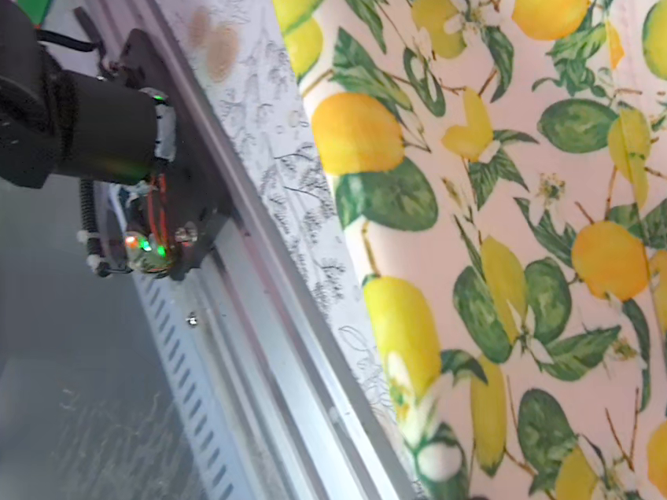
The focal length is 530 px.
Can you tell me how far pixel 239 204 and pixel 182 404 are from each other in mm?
130

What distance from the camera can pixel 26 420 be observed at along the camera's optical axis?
0.58 meters

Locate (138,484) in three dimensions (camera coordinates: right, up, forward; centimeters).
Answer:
(-12.7, -15.1, 41.1)

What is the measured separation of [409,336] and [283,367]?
8.44 inches

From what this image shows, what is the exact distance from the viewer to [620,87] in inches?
6.96

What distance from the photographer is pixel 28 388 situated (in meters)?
0.58

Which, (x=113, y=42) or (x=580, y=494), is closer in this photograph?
(x=580, y=494)

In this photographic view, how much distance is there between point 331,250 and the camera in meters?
0.28

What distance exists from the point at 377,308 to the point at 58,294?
0.51 metres

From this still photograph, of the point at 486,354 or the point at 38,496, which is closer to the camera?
the point at 486,354

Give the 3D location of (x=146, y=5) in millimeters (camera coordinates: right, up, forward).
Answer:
(-144, 188, 468)

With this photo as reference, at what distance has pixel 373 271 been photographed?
108 millimetres

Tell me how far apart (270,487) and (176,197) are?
18.2 cm

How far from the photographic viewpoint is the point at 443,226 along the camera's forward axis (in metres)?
0.12

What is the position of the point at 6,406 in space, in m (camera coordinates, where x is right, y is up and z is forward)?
(-0.314, -0.145, 0.623)

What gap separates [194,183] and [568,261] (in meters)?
0.27

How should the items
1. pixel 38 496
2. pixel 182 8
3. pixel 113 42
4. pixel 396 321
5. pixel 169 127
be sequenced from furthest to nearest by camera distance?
pixel 38 496
pixel 113 42
pixel 182 8
pixel 169 127
pixel 396 321

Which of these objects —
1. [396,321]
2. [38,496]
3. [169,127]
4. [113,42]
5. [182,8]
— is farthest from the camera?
[38,496]

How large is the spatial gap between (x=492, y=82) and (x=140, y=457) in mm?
352

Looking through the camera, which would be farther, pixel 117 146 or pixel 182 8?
pixel 182 8

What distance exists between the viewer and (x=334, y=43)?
134 millimetres

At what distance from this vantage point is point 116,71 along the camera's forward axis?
18.06 inches

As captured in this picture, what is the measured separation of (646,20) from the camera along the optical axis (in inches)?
6.73
